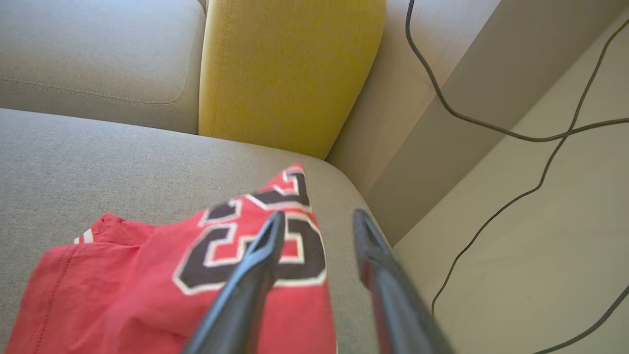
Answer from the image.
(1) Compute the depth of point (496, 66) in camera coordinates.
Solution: Approximately 0.316 m
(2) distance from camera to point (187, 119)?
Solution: Approximately 0.493 m
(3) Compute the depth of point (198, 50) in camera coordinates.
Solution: Approximately 0.697 m
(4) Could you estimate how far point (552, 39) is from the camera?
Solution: Approximately 0.300 m
